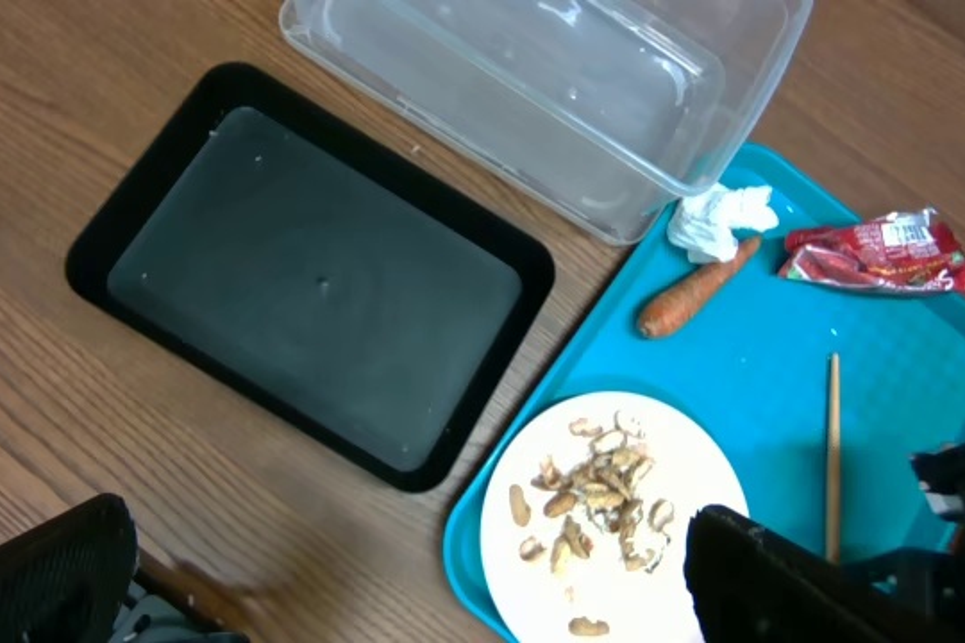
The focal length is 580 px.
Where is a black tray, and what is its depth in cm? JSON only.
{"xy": [277, 249], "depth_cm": 39.9}
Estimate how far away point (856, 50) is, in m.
0.50
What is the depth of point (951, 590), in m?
0.31
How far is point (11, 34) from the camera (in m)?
0.40
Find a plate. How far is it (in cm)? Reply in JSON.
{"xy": [631, 599], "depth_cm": 38.3}
